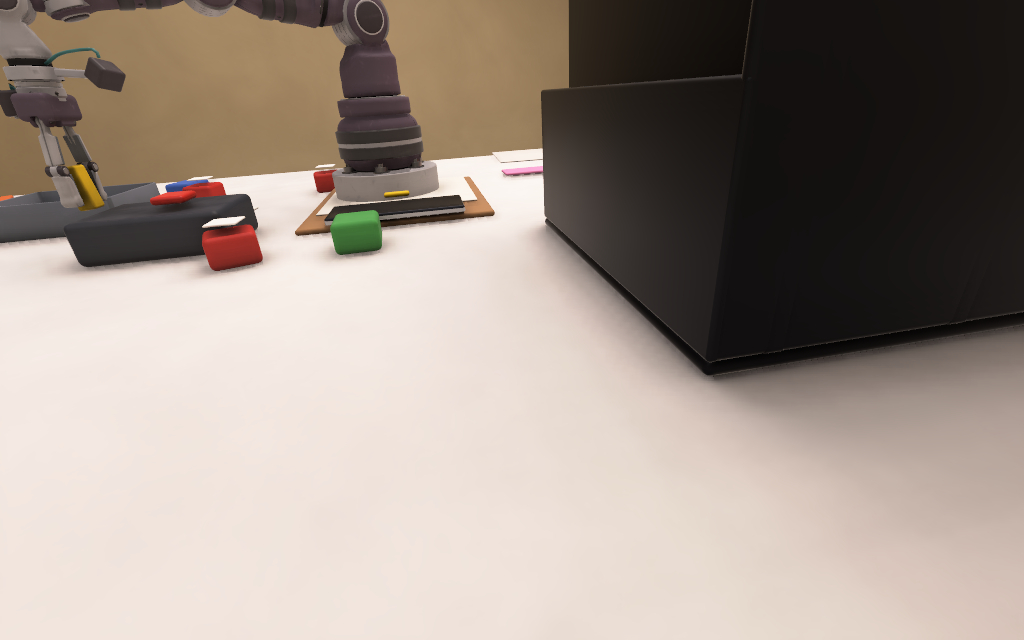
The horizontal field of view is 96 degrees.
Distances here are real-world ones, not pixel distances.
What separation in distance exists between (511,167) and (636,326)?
2.632 feet

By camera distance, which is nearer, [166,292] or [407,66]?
[166,292]

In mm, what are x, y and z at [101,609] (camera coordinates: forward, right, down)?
(157, -139, 98)

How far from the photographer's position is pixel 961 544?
16.0 centimetres

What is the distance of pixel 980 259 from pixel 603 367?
214 millimetres

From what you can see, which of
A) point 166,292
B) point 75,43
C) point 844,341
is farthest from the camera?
point 75,43

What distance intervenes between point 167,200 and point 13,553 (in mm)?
462

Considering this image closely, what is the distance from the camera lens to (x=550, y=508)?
18.4 centimetres

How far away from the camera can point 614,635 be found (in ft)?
0.460

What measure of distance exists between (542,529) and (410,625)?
5.5cm

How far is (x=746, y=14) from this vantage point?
9.16 inches

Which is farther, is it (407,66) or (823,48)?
(407,66)

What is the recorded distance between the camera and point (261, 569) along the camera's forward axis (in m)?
0.167

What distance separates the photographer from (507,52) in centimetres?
241.6

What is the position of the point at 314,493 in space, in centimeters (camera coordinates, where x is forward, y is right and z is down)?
(19.9, -8.4, 7.4)

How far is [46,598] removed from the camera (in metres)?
0.162

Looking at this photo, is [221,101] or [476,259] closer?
[476,259]

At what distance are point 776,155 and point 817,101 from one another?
0.026 meters

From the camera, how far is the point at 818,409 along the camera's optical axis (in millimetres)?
229

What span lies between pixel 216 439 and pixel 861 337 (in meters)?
0.355

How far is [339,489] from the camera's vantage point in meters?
0.200

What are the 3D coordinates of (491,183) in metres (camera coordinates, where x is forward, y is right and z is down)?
(0.866, -0.038, -0.254)

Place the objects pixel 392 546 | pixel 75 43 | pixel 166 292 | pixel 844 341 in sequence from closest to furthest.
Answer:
pixel 392 546, pixel 844 341, pixel 166 292, pixel 75 43
